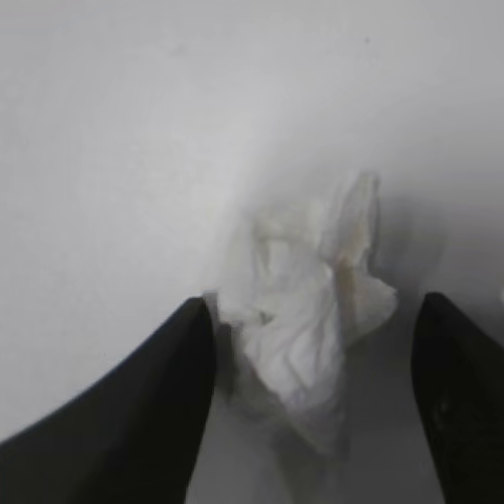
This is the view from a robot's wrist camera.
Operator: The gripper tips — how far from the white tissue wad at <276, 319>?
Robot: 2.1 centimetres.
